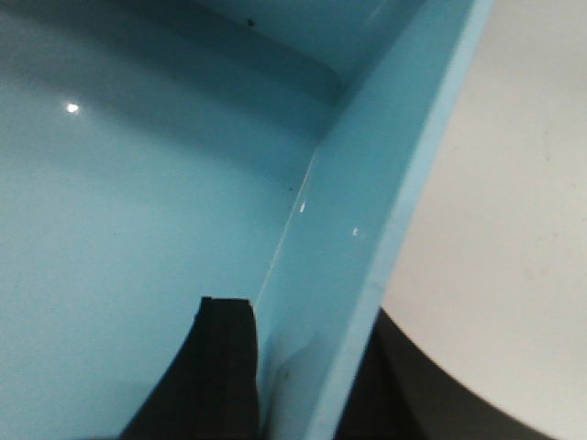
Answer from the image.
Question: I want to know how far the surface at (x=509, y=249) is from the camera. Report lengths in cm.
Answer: It's roughly 23.1 centimeters from the lens.

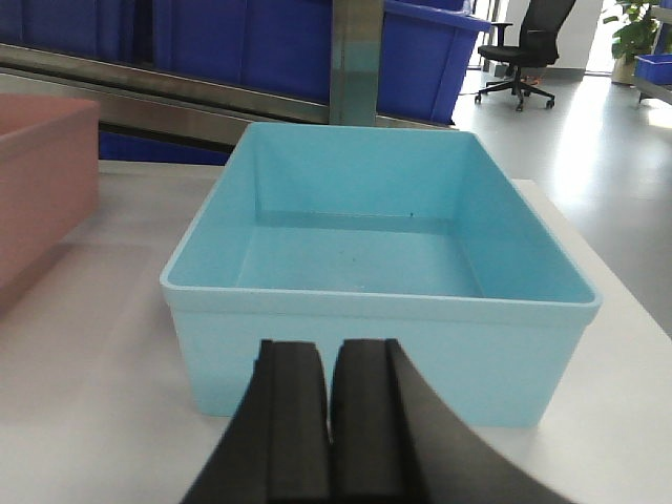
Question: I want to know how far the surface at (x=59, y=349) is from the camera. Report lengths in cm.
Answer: It's roughly 38.2 centimeters from the lens.

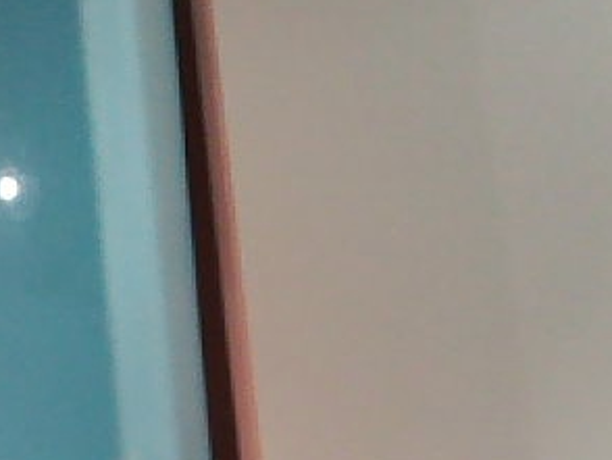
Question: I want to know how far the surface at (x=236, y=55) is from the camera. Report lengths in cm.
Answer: It's roughly 25.9 centimeters from the lens.

